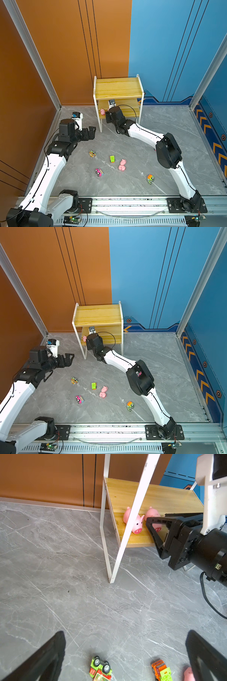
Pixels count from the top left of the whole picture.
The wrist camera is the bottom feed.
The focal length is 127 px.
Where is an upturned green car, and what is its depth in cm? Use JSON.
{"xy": [100, 668], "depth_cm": 24.9}
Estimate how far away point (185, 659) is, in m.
0.324
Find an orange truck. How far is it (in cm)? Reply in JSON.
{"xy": [161, 671], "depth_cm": 27.0}
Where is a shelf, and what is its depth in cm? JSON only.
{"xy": [166, 497], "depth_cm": 35.3}
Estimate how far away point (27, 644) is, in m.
0.259
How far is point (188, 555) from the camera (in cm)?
19.4
